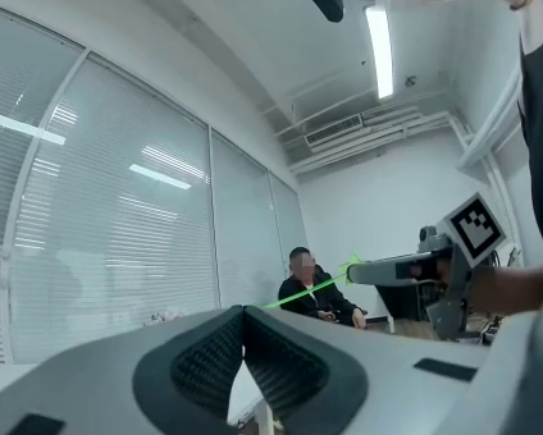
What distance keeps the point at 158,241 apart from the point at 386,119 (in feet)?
10.95

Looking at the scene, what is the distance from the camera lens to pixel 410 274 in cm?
20.6

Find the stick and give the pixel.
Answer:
(307,292)

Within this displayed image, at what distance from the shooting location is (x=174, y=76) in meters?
1.22

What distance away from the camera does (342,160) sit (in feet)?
10.93

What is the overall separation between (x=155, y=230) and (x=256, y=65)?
7.172 feet

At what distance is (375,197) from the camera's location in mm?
3000

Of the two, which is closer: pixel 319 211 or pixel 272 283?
pixel 272 283

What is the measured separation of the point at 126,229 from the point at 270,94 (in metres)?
2.46

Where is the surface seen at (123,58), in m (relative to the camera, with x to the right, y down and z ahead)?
(-0.919, -1.051, 0.795)

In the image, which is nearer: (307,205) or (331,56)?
(331,56)

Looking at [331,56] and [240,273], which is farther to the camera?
[331,56]

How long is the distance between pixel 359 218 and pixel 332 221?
0.43 m

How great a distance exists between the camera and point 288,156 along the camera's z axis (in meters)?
3.40

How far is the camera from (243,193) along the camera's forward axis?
1.77 meters

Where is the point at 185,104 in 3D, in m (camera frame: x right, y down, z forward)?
(-0.648, -0.889, 1.261)

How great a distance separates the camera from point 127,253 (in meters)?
0.71

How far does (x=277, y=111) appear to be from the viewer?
2.78m
